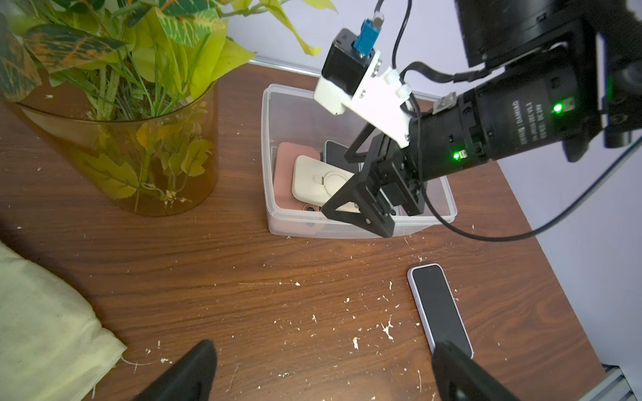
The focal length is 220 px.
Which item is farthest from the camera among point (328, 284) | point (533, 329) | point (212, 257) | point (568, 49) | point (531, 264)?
point (531, 264)

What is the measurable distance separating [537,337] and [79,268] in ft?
2.45

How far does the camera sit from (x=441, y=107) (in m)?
0.18

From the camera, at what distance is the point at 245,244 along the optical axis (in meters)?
0.32

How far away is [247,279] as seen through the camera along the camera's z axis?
0.30m

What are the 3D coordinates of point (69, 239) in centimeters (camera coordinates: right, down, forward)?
(-28.5, 2.7, 25.4)

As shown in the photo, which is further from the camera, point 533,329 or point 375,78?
point 533,329

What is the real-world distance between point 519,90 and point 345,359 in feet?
1.05

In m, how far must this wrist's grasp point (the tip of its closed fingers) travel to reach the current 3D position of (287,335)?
0.23

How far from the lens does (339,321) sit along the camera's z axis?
1.064 feet

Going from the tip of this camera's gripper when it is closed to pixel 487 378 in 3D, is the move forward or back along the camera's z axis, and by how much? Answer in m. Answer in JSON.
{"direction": "back", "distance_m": 0.025}

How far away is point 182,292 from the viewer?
27.3cm

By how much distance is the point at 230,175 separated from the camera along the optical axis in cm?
35.3

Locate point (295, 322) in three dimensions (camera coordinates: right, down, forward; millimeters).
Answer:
(-34, 137, 304)

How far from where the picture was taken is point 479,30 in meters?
0.13

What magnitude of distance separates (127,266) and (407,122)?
1.106ft

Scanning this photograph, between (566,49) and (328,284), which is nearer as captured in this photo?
(566,49)

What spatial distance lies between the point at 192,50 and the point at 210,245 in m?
0.21

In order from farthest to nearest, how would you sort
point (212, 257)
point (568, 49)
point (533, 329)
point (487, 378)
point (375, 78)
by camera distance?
point (533, 329), point (212, 257), point (375, 78), point (568, 49), point (487, 378)

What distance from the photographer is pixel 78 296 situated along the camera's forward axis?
23.3 cm

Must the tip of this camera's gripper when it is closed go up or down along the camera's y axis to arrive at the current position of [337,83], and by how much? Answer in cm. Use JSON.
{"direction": "up", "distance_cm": 14.9}

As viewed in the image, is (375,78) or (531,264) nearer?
(375,78)

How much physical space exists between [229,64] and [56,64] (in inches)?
4.28

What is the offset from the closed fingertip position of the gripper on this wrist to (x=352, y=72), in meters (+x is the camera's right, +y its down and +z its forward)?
(0.024, -0.152, 0.078)

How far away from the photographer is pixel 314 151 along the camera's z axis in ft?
1.33

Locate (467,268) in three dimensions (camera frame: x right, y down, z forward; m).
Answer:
(0.297, 0.104, 0.455)

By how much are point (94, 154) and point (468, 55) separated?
28.9cm
